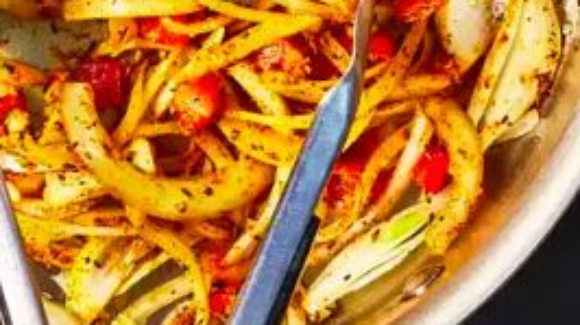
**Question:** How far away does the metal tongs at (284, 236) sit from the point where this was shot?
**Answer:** Its depth is about 25.3 inches.

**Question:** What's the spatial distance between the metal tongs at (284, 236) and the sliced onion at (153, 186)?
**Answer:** approx 2.7 inches

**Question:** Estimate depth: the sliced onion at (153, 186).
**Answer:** It's about 27.6 inches away.

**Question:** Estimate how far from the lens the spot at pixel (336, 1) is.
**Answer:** That's 28.0 inches.

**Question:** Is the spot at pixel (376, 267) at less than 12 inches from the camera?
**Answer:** nope

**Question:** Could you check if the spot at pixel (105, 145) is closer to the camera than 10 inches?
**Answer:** nope

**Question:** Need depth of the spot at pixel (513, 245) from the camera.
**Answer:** It's roughly 26.2 inches from the lens.

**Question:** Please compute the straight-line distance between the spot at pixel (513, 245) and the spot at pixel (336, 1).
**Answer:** 3.6 inches or so.

